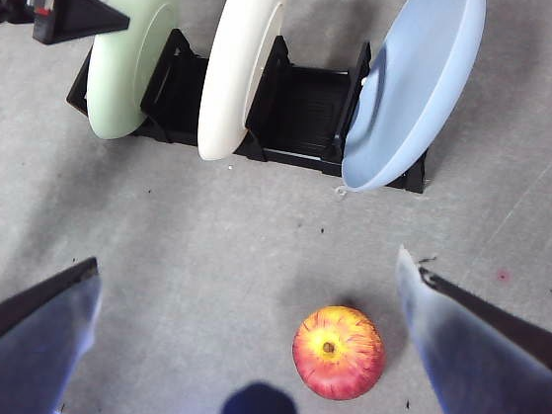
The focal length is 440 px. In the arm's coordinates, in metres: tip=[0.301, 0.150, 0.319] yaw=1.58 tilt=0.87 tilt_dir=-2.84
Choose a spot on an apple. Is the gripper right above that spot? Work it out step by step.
Apple: pixel (339, 352)
Spot straight below the gripper: (350, 351)
Error right in the image ≈ -0.009 m
Error up in the image ≈ 0.000 m
Image right, in the arm's axes = (cos(yaw), sin(yaw)) = (cos(1.58), sin(1.58)) = (-0.009, 1.000)
Image up, in the arm's axes = (-sin(yaw), cos(yaw)) = (-1.000, -0.009)
Move = error right × image right + error up × image up = -0.009 × (-0.009, 1.000) + 0.000 × (-1.000, -0.009) = (0.000, -0.009) m
Target = tip + move = (0.301, 0.150) + (0.000, -0.009) = (0.301, 0.141) m
Length of the move = √(0.000² + (-0.009)²) = 0.009 m
Lined up (within 0.02 m)? 0.009 < 0.02, so yes
